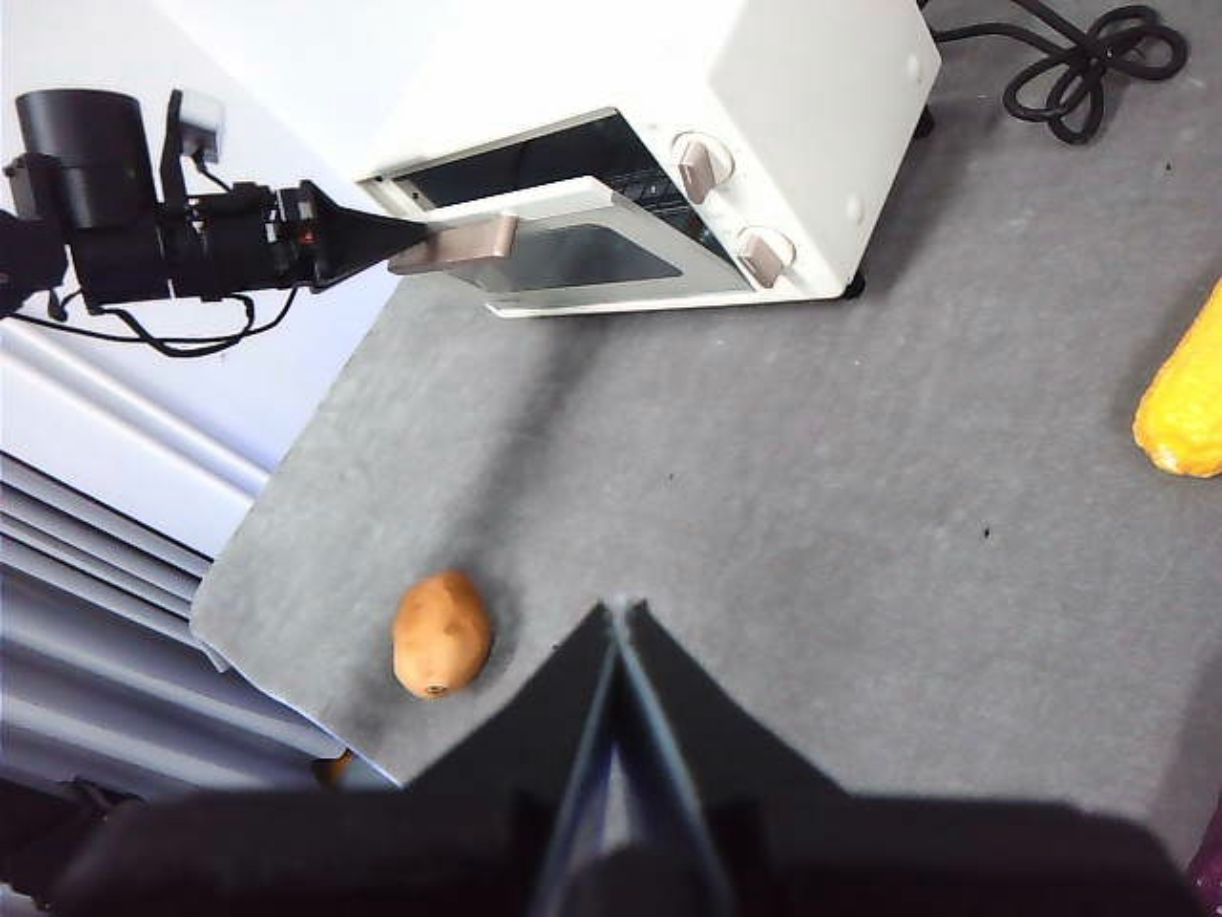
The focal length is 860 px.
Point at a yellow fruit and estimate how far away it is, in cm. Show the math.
Pixel: (443, 631)
Edges: (442, 574), (442, 696)
Size in pixels = 696 - 574 = 122 px
True size: about 8.3 cm
Depth = focal length * true size / size in pixels = 860 * 8.3 / 122 = 58.5 cm
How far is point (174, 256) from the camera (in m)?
0.486
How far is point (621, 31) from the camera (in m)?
0.492
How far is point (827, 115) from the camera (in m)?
0.504
